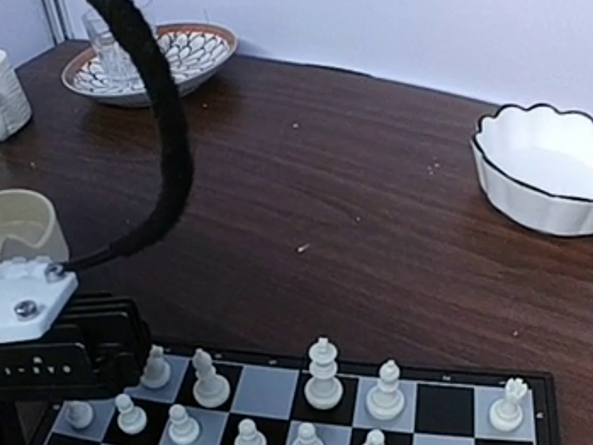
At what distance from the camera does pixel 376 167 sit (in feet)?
1.598

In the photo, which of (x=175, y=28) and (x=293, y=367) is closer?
(x=293, y=367)

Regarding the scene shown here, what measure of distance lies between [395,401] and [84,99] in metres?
0.535

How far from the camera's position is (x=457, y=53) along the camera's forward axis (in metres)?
0.591

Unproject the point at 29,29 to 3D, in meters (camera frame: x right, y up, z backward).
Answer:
(-0.429, 0.327, -0.845)

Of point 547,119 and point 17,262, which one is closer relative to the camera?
point 17,262

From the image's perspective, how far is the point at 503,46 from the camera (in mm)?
558

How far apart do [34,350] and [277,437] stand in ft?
0.511

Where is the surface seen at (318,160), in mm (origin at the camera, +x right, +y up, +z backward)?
(19, 54, -499)

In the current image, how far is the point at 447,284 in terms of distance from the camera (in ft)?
1.230

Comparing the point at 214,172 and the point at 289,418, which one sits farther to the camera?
the point at 214,172

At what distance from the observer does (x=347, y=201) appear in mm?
451

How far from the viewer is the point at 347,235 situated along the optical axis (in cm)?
41.9

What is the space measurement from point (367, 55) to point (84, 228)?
38.0 cm

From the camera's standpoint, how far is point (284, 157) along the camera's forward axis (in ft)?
1.670

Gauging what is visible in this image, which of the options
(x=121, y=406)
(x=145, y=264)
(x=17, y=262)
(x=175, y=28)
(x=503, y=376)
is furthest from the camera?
(x=175, y=28)

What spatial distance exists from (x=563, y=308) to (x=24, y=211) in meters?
0.414

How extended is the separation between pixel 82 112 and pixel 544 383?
54.7 cm

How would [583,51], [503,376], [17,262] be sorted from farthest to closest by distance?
[583,51], [503,376], [17,262]

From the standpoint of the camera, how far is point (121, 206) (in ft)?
1.530

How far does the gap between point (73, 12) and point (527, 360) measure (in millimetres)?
842

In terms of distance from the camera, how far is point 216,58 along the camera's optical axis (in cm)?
66.2

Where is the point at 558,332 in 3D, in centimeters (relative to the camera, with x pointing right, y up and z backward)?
(16.7, -6.5, -33.6)
